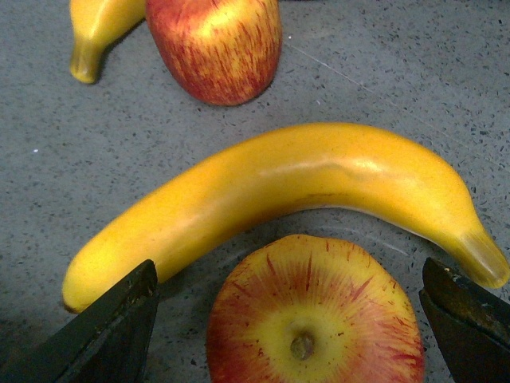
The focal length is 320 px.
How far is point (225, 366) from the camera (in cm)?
9.3
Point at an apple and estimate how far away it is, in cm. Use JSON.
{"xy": [218, 45], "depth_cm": 14.5}
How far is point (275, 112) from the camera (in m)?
0.188
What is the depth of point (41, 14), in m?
0.244
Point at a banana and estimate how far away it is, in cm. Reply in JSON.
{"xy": [367, 169], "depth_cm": 13.2}
